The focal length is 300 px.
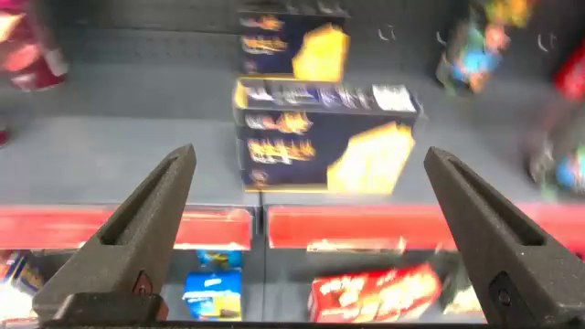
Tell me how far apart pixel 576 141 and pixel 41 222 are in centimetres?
54.6

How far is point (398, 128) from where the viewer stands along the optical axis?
259 mm

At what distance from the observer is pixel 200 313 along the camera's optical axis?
1.786ft

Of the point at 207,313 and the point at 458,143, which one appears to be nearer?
the point at 458,143

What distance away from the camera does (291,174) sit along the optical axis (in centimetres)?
29.7

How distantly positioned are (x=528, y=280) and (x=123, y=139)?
411mm

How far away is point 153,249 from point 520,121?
51.0 centimetres

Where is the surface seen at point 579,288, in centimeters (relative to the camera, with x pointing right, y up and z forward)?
(6.4, -2.7, 6.5)

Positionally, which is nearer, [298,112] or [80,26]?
[298,112]

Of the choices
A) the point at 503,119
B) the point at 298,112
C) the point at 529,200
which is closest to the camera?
the point at 298,112

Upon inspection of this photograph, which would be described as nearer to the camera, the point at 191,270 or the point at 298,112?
the point at 298,112

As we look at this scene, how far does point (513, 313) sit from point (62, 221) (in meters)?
0.38

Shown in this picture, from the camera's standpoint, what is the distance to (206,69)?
503mm

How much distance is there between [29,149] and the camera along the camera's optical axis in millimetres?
348

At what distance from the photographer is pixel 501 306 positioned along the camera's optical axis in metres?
0.08

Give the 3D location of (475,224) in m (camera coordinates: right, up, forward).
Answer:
(0.058, -0.018, 0.091)

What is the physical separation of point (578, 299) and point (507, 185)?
0.33 metres

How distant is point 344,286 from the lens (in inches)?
21.36

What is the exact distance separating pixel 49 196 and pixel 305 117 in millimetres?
282

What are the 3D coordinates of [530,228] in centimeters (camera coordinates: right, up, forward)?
(6.6, -1.7, 8.0)

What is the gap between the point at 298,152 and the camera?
277 millimetres

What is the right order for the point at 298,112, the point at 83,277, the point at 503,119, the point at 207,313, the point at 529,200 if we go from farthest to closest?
the point at 207,313
the point at 503,119
the point at 529,200
the point at 298,112
the point at 83,277

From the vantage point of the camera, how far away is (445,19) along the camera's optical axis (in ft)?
1.66
